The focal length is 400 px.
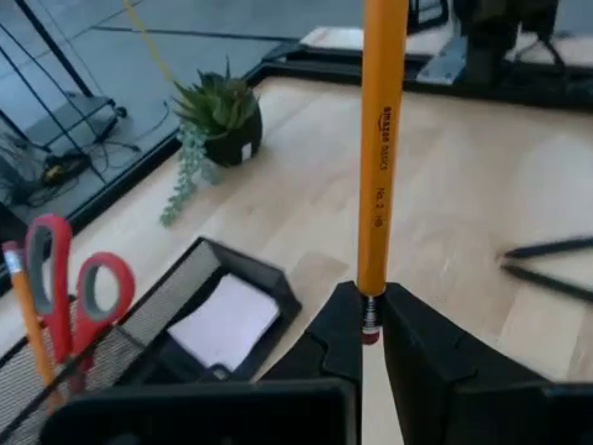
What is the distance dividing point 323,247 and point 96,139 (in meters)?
2.723

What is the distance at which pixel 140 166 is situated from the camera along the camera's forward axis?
1.865 ft

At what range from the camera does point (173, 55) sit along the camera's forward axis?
348.1 centimetres

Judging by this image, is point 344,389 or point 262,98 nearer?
point 344,389

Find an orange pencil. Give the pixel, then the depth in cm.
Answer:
(378, 148), 7.6 cm

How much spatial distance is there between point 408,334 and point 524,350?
246 mm

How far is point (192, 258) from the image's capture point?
364mm

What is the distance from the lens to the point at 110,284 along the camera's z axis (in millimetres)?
441

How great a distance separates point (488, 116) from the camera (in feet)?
1.471

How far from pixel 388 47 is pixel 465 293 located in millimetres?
284

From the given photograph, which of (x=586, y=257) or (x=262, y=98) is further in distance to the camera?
(x=262, y=98)

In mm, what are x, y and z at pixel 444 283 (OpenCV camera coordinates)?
(123, 51, 322)

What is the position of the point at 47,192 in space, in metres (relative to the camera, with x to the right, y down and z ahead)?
(-1.457, -0.177, 2.483)

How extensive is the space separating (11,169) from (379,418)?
2.885 meters

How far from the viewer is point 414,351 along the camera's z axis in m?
0.072

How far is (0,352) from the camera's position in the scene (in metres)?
0.418

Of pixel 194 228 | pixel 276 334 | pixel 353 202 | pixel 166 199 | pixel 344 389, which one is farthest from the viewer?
pixel 166 199

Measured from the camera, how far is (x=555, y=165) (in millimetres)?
371
